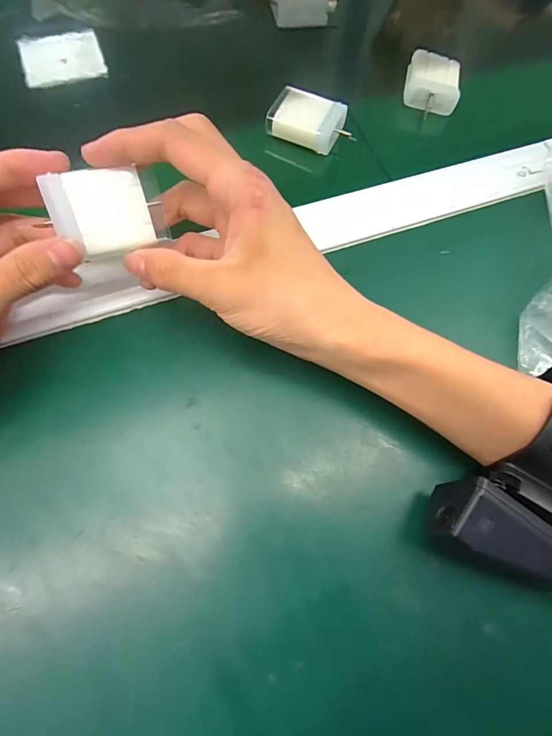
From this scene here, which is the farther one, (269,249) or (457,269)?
(457,269)

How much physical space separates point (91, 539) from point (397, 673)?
0.537 ft

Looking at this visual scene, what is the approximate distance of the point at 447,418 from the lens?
0.630 feet

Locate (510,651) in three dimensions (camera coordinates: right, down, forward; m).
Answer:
(0.113, 0.137, 0.185)

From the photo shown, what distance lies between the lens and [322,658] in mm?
181

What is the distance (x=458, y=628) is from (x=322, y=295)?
0.175m

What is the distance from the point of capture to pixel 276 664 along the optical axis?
17.9 cm

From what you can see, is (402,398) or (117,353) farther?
(117,353)

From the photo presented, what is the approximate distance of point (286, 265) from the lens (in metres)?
0.177

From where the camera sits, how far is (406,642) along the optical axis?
7.29 inches

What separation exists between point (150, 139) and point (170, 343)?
106 millimetres

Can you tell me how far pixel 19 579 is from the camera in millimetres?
190

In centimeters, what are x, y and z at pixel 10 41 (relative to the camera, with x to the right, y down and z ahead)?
(-58.3, -71.6, 84.2)

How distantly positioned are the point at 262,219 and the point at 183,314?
3.45 inches

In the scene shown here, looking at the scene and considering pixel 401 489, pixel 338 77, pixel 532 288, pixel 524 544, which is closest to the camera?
pixel 524 544

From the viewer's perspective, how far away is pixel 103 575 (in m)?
0.196

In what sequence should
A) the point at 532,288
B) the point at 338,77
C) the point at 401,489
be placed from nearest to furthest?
the point at 401,489 < the point at 532,288 < the point at 338,77

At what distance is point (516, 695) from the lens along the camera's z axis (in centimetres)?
18.0

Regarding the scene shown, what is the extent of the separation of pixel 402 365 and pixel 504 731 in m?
0.173

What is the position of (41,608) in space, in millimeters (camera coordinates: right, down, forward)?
(-114, 117, 187)

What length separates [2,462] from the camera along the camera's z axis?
0.202m

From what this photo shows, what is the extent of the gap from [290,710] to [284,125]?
35.5 cm

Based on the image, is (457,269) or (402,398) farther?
(457,269)
